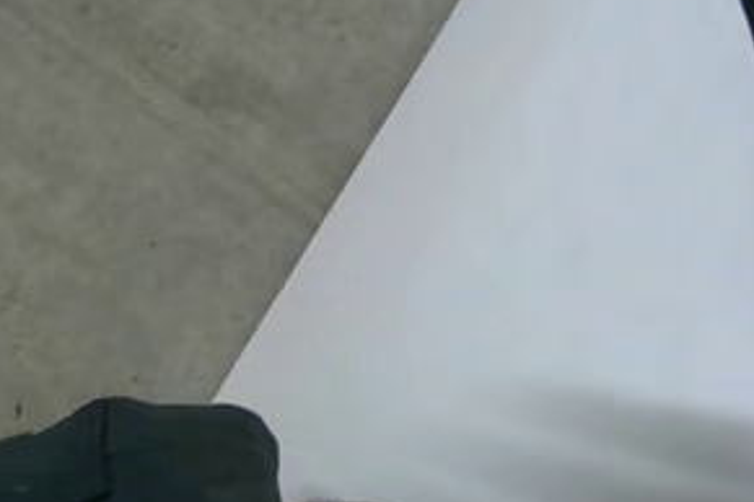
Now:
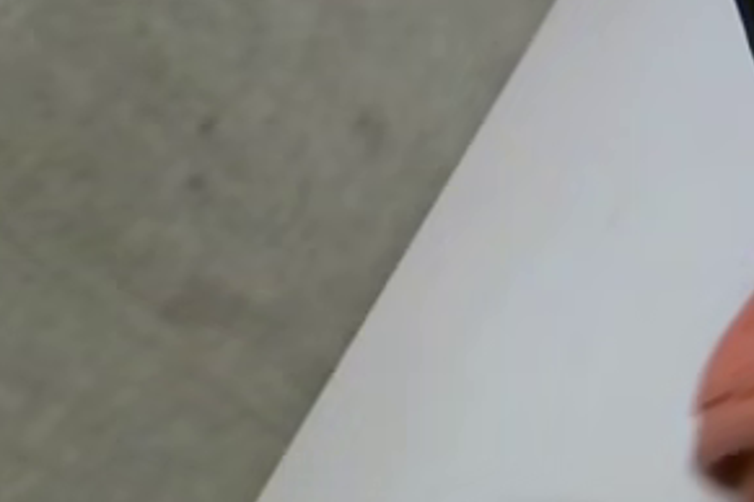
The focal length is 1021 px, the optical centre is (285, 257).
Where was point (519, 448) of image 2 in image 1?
[561, 191]
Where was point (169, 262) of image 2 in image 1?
[192, 44]
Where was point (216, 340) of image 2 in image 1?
[240, 126]
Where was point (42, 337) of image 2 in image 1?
[64, 118]
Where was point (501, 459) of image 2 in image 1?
[542, 203]
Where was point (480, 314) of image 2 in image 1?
[517, 80]
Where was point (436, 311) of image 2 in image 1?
[468, 87]
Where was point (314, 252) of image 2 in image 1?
[340, 38]
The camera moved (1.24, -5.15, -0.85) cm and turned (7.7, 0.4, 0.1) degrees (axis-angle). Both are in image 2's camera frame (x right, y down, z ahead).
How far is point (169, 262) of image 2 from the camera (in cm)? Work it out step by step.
Match in image 1: (192, 44)
Lens distortion: small
With the camera's turn undone = (192, 44) rotated by (-7.7, -0.4, -0.1) degrees = (186, 184)
Shift in y = 184 − 262 = -78 px
Pixels from centre = 184 − 257 = -73 px
Depth = (focal length × move down − pixels from centre × move ahead) ÷ shift = (1021 × (-5.15) − (-73) × (-0.85)) ÷ (-78) = (-5258.15 − 62.05) ÷ (-78) = -5320.2 ÷ (-78) = 68.2 cm
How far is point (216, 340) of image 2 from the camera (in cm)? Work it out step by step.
Match in image 1: (240, 126)
Lens distortion: small
With the camera's turn undone = (240, 126) rotated by (-7.7, -0.4, -0.1) degrees = (233, 264)
Shift in y = 264 − 340 = -76 px
Pixels from centre = 264 − 257 = 7 px
Depth = (focal length × move down − pixels from centre × move ahead) ÷ shift = (1021 × (-5.15) − 7 × (-0.85)) ÷ (-76) = (-5258.15 − (-5.95)) ÷ (-76) = -5252.2 ÷ (-76) = 69.1 cm
